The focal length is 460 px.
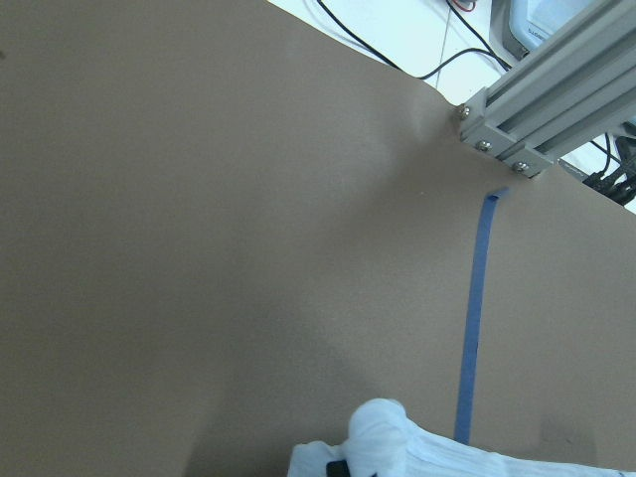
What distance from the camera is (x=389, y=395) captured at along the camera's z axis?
0.232 meters

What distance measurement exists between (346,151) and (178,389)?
15.9 cm

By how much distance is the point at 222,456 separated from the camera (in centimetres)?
19.1

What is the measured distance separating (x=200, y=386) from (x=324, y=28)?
37.9 centimetres

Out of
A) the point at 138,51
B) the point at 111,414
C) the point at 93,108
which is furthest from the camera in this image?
the point at 138,51

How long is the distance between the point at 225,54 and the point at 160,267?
0.429 ft

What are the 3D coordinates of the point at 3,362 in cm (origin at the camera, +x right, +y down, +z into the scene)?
(-11.8, 4.6, 17.3)

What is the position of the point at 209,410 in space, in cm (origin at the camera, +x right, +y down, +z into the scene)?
(-4.6, 7.2, 19.6)

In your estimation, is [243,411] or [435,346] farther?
[435,346]

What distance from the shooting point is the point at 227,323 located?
0.211 meters

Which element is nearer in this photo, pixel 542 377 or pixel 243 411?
pixel 243 411

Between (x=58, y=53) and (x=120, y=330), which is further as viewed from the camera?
(x=58, y=53)

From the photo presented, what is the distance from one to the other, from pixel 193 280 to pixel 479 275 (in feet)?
0.565

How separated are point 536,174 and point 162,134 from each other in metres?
0.253

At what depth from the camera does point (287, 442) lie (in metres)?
0.203

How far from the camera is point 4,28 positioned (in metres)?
0.215

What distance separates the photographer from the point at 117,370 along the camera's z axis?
0.187 metres

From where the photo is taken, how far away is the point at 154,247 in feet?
0.688

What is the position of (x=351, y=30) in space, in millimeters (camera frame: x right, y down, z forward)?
(33, -215, 470)

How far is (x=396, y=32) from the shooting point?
497 mm

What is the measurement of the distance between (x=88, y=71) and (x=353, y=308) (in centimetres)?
17.6

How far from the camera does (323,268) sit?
0.792ft

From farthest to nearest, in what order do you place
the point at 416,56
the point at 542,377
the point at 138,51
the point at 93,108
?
the point at 416,56 > the point at 542,377 > the point at 138,51 > the point at 93,108
